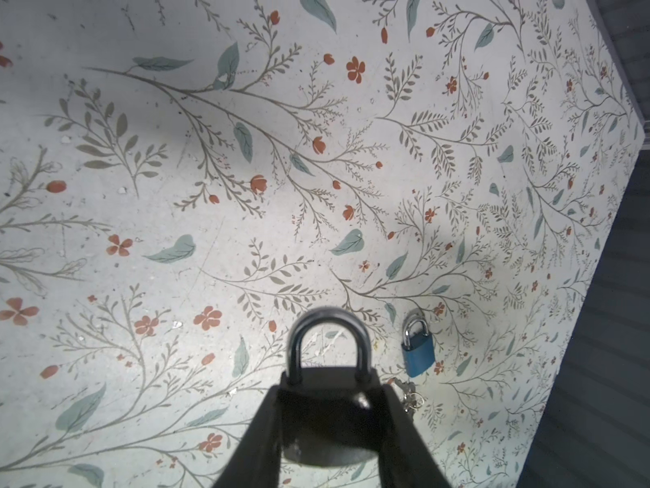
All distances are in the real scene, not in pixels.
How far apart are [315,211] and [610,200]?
58.4 cm

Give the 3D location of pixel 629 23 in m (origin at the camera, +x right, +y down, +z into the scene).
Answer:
(0.430, -0.292, 0.382)

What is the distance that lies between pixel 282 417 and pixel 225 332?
12.6cm

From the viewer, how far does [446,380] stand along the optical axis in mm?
344

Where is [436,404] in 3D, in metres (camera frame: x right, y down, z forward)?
(0.142, 0.190, 0.345)

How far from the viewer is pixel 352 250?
23.7 centimetres

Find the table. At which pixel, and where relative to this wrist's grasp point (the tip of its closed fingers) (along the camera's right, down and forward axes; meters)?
[150, 211], offset (-0.104, -0.069, 0.069)

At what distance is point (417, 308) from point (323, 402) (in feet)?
0.757

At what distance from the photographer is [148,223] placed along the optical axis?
0.537 feet

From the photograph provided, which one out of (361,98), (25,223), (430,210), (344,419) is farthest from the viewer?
(430,210)

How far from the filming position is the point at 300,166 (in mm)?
201

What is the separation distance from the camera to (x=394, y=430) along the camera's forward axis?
0.234 ft

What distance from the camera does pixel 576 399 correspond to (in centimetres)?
52.7

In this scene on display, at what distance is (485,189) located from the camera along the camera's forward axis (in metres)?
0.307

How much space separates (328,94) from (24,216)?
7.39 inches

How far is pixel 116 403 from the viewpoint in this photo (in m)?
0.174

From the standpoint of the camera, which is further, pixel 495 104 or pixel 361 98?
pixel 495 104
